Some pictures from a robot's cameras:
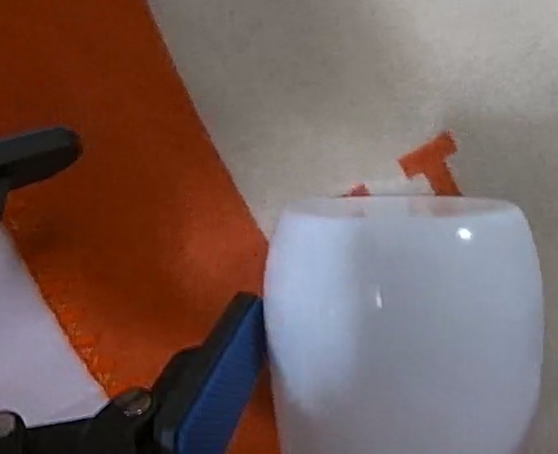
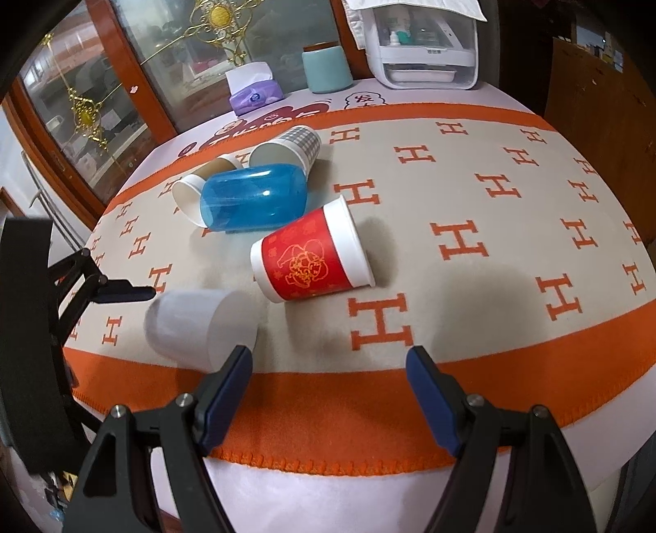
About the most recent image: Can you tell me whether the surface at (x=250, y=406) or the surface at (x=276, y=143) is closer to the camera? The surface at (x=250, y=406), by the look of it.
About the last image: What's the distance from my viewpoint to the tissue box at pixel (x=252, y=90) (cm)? Looks like 47.9cm.
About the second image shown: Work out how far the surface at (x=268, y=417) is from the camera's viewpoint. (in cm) 16.1cm from the camera.
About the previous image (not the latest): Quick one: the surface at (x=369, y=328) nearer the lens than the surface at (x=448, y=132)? yes
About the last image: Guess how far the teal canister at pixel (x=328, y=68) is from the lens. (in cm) Its depth is about 41.9cm.
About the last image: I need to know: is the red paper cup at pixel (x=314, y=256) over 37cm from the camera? no
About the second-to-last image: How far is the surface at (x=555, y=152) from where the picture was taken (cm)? Roughly 13.0cm.
